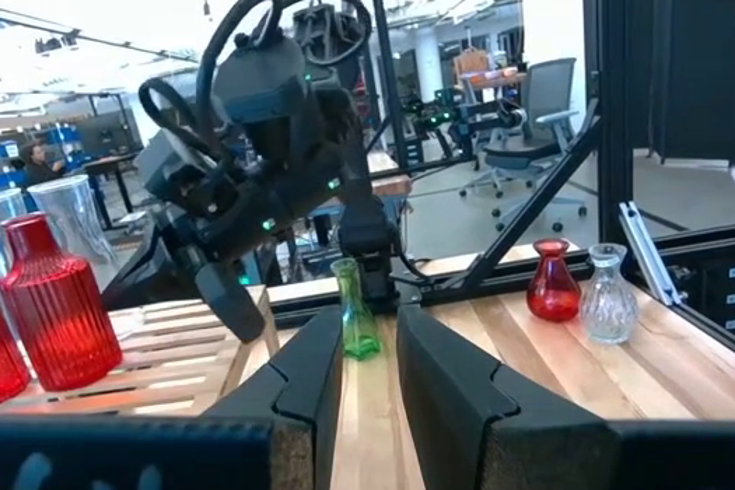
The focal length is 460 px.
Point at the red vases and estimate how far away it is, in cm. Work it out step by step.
Pixel: (58, 308)
Opposite edges: (21, 217), (86, 384)
Size in pixels = √((86 - 21)² + (384 - 217)²) = 179 px
Physical size ≈ 13.0 cm
Depth = focal length × physical size / size in pixels = 460 × 13.0 / 179 = 33.4 cm
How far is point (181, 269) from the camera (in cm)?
32.4
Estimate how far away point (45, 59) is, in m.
4.59
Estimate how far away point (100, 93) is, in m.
4.89
